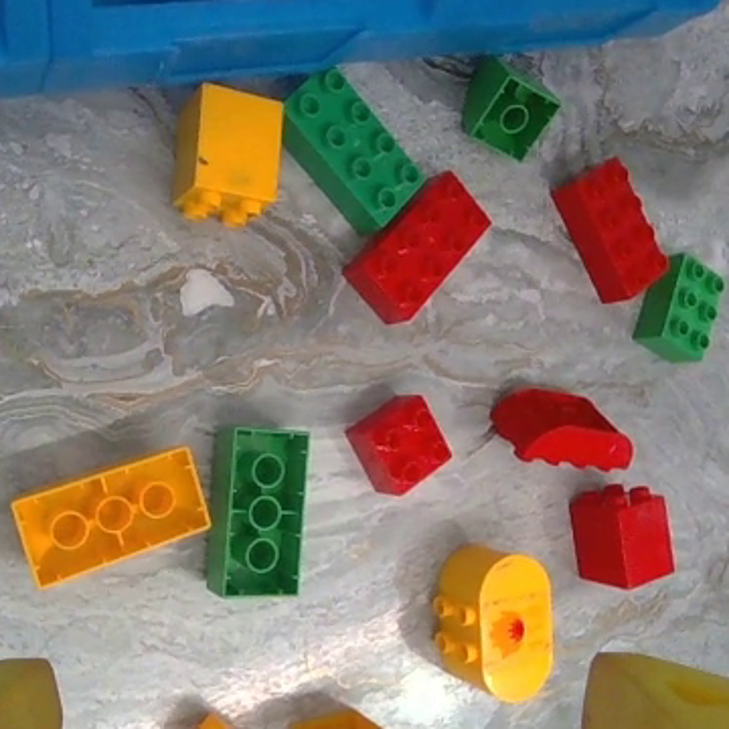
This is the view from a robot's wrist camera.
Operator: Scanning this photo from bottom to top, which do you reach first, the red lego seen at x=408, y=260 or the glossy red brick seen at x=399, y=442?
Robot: the glossy red brick
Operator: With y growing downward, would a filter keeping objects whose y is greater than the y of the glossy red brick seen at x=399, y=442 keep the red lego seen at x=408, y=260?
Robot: no
